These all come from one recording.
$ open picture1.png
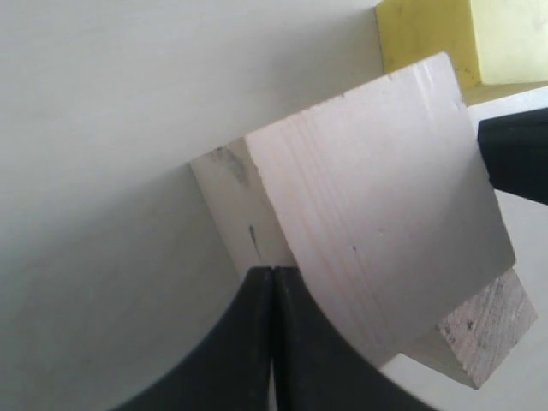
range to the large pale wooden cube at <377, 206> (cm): 13.0
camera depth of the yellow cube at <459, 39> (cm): 18.3
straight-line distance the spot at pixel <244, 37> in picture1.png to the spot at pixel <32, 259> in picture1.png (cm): 13.2
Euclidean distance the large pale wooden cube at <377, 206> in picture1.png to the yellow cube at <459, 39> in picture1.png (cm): 10.0
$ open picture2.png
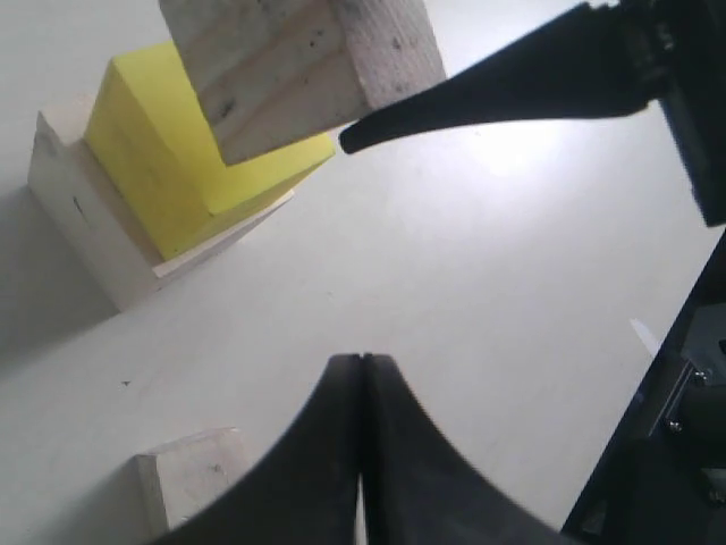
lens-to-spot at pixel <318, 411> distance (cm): 9.0
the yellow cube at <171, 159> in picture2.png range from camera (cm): 18.3
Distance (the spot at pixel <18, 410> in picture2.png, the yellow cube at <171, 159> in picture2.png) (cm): 15.7
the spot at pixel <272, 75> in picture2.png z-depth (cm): 13.8
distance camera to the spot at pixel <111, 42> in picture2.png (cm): 33.0
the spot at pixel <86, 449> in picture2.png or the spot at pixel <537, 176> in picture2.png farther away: spot at pixel <537, 176> in picture2.png
